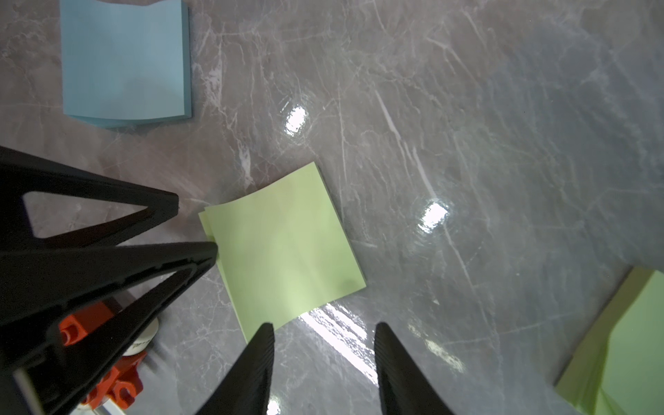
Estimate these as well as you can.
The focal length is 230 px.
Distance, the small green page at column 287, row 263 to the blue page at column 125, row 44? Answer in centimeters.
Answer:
18 centimeters
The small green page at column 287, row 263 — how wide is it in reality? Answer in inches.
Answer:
3 inches
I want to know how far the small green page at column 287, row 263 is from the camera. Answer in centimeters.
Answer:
15 centimeters
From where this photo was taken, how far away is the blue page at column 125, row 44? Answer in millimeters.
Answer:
163 millimeters
